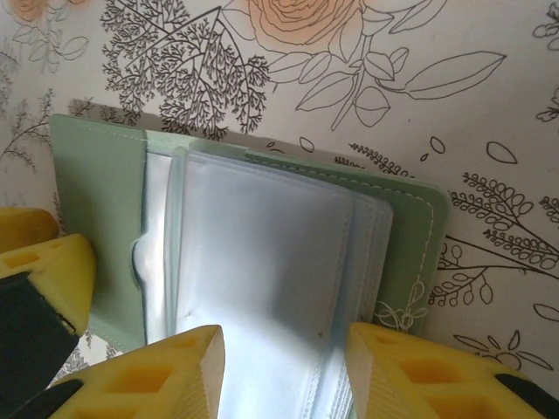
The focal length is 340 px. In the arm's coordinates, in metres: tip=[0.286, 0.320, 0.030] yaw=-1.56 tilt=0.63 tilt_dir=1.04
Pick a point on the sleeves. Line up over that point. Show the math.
Sleeves: at (262, 253)
Going straight down, the gripper lands at: (301, 326)
Error right in the picture ~ -0.012 m
Error up in the picture ~ 0.021 m
Picture right, in the arm's axes = (cos(yaw), sin(yaw)) = (cos(-1.56), sin(-1.56)) = (0.011, -1.000)
Picture up, in the arm's axes = (-sin(yaw), cos(yaw)) = (1.000, 0.011)
Move = error right * picture right + error up * picture up = -0.012 * (0.011, -1.000) + 0.021 * (1.000, 0.011) = (0.021, 0.012) m
Target = tip + move = (0.286, 0.320) + (0.021, 0.012) = (0.307, 0.332) m
Distance to move = sqrt(0.021**2 + 0.012**2) = 0.024 m
Lined up before moving (within 0.02 m)? 0.024 >= 0.02, so no
